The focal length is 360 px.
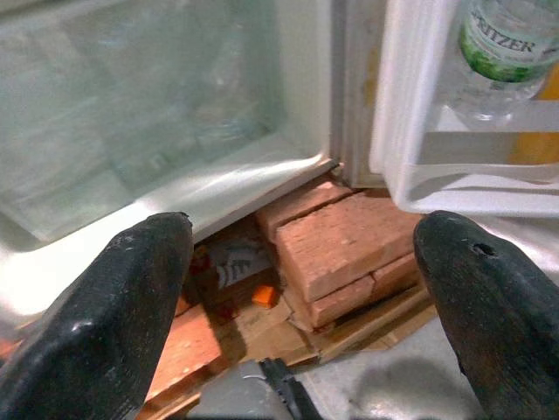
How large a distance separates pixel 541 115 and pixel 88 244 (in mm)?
468

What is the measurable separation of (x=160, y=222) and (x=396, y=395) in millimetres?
558

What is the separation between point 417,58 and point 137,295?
10.14 inches

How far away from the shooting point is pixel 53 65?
0.318 m

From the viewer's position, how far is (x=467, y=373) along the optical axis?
0.078 m

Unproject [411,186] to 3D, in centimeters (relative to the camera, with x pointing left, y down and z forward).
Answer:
(-11.9, -1.8, 32.7)

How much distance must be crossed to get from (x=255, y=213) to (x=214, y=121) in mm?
151

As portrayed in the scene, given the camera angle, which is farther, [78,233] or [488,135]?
[78,233]

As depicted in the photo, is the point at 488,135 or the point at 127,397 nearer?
the point at 127,397

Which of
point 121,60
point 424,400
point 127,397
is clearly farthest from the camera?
point 424,400

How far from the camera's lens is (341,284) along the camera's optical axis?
1.519 ft

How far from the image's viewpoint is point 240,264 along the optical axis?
2.185 feet

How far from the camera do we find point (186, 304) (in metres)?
0.536

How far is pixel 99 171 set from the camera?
16.16 inches

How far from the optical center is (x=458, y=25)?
0.724 ft

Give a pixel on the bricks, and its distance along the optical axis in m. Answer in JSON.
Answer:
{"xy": [349, 246], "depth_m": 0.443}

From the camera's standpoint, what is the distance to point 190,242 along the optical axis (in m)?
0.103

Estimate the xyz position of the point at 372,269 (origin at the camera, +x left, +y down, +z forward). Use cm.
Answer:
(-12.0, 8.5, 47.4)
